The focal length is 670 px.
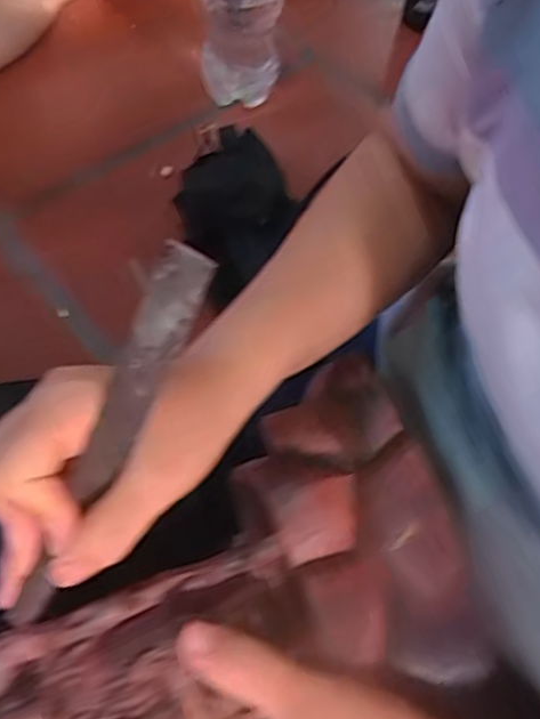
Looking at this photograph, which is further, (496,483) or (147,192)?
(147,192)

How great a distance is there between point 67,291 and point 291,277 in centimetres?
41.9

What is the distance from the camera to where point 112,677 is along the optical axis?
0.971 ft

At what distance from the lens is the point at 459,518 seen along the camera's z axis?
33.4 cm

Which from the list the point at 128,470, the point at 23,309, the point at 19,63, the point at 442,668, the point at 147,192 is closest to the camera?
the point at 128,470

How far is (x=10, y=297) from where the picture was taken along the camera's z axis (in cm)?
67.1

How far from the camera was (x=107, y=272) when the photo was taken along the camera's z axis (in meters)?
0.713

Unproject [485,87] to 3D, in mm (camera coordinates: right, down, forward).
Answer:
(86, -108, 256)

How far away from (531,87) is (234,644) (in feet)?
0.814

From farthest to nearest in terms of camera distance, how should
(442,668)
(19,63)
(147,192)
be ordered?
(19,63) > (147,192) > (442,668)

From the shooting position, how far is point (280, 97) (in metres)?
0.874

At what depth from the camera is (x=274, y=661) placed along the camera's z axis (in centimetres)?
29.0

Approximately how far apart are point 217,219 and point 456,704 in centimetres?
48.7

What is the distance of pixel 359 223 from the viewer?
13.83 inches

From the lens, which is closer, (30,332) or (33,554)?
(33,554)

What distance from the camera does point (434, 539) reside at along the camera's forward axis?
1.081 feet

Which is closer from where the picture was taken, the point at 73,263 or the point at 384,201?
the point at 384,201

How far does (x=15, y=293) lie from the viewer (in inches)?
26.51

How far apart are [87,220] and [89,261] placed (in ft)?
0.216

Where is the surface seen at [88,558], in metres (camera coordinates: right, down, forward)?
(-0.071, 0.076, 0.272)

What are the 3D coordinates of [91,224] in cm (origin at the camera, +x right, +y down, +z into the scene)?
(-20.3, -15.5, 75.1)

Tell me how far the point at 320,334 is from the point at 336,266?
0.120 feet

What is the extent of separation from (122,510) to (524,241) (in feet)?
0.618
